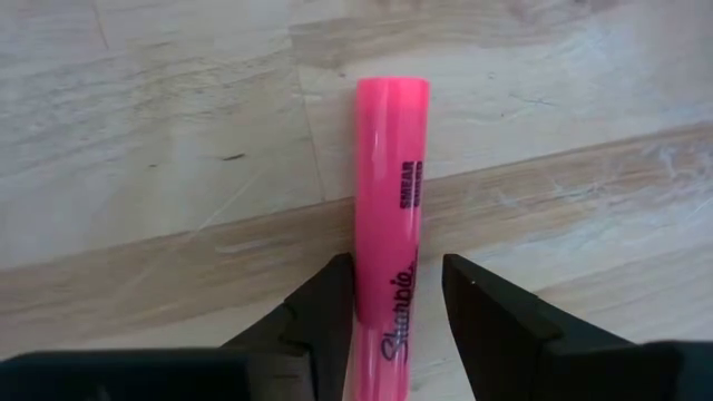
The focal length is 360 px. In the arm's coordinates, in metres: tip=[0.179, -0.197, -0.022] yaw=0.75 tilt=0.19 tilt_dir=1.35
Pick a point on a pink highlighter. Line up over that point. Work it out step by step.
Pink highlighter: at (392, 167)
Going straight down, the gripper lands at: (393, 267)
Gap right in the image ≈ -0.005 m
Gap up in the image ≈ 0.033 m
Image right, in the arm's axes = (cos(yaw), sin(yaw)) = (cos(0.75), sin(0.75)) = (0.732, 0.682)
Image up, in the arm's axes = (-sin(yaw), cos(yaw)) = (-0.682, 0.732)
Move = gap right × image right + gap up × image up = -0.005 × (0.732, 0.682) + 0.033 × (-0.682, 0.732) = (-0.026, 0.021) m
New position = tip + move = (0.179, -0.197) + (-0.026, 0.021) = (0.153, -0.176) m
Distance to move = √((-0.026)² + 0.021²) = 0.033 m
Lined up already (within 0.02 m)? 0.033 ≥ 0.02, so no
